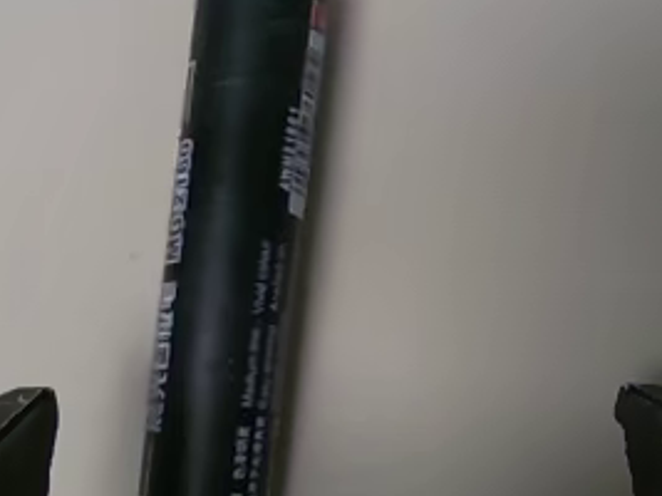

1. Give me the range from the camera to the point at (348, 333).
13.6 cm
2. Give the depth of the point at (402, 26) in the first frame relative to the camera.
14.3 cm
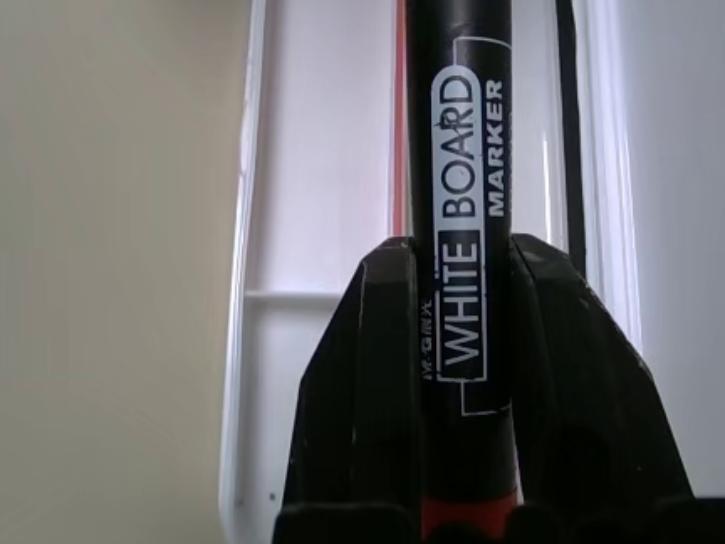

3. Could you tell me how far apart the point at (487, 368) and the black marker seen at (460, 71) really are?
4.8 cm
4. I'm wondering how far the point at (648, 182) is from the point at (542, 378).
9.1 cm
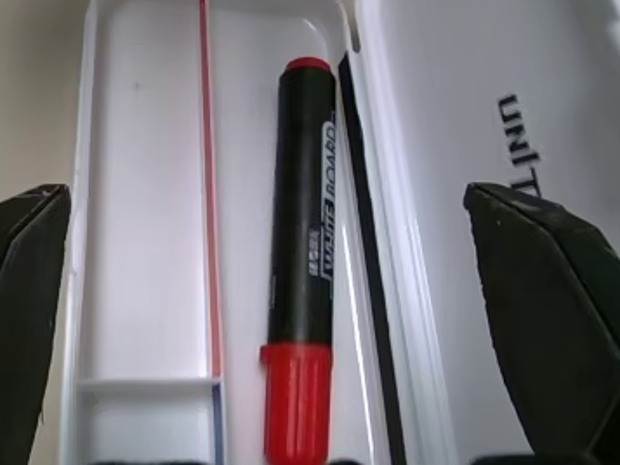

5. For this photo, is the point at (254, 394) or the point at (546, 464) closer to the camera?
the point at (546, 464)
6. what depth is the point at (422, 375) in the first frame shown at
13.4 cm
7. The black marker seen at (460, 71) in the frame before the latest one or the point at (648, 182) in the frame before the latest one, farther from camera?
the point at (648, 182) in the frame before the latest one
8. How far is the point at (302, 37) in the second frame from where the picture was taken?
17.0 cm
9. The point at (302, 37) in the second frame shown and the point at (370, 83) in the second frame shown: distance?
2.1 cm
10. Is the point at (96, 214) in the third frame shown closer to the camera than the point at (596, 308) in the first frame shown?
no
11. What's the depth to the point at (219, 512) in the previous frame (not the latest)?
15.5 cm
